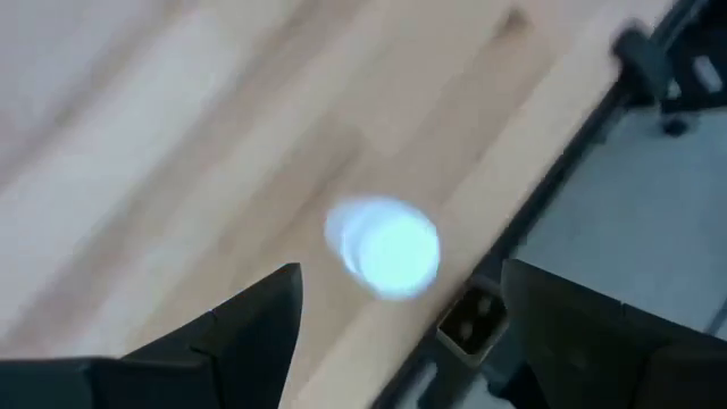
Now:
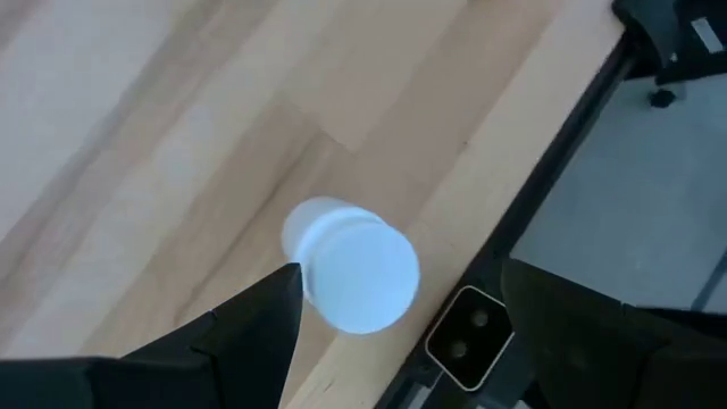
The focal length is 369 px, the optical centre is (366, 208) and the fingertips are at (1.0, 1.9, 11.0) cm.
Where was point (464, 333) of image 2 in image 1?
[471, 316]
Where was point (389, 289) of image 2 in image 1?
[417, 261]
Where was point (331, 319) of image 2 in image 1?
[374, 283]
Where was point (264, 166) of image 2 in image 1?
[314, 166]
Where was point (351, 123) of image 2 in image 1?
[387, 133]
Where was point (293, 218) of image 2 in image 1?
[336, 210]
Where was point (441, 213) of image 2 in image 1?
[458, 212]
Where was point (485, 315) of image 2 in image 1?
[489, 301]
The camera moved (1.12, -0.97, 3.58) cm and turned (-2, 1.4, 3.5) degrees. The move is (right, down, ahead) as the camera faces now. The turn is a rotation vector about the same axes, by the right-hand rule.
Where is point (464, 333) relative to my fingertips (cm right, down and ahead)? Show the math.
In image 1: (471, 316)
Lens distortion: small
Without the rotation = (471, 316) rotated by (2, -1.4, -3.5) degrees = (466, 295)
Shift in y = 295 - 333 = -38 px
Pixels from centre = 295 - 208 = 87 px
Depth = (focal length * move down - pixels from centre * move ahead) / shift = (369 * (-0.97) - 87 * 3.58) / (-38) = (-357.93 - 311.46) / (-38) = -669.39 / (-38) = 17.6 cm
Right of the camera = (x - centre x) * depth / focal length = (464 - 366) * 17.6 / 369 = 4.7 cm
Down from the camera = (y - centre y) * depth / focal length = (333 - 208) * 17.6 / 369 = 6.0 cm
From the fingertips = (right, down, depth) - fingertips = (4.7, 6.0, 17.6) - (1.0, 1.9, 11.0) = (3.7, 4.1, 6.6) cm
Between the fingers? no
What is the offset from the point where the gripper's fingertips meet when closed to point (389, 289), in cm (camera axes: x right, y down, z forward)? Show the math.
In image 1: (417, 261)
Lens distortion: small
Without the rotation = (417, 261) rotated by (2, -1.4, -3.5) degrees = (410, 245)
Shift in y = 245 - 289 = -44 px
Pixels from centre = 245 - 208 = 37 px
Depth = (focal length * move down - pixels from centre * move ahead) / shift = (369 * (-0.97) - 37 * 3.58) / (-44) = (-357.93 - 132.46) / (-44) = -490.39 / (-44) = 11.1 cm
Right of the camera = (x - centre x) * depth / focal length = (389 - 366) * 11.1 / 369 = 0.7 cm
Down from the camera = (y - centre y) * depth / focal length = (289 - 208) * 11.1 / 369 = 2.4 cm
From the fingertips = (right, down, depth) - fingertips = (0.7, 2.4, 11.1) - (1.0, 1.9, 11.0) = (-0.3, 0.5, 0.1) cm
Between the fingers? yes
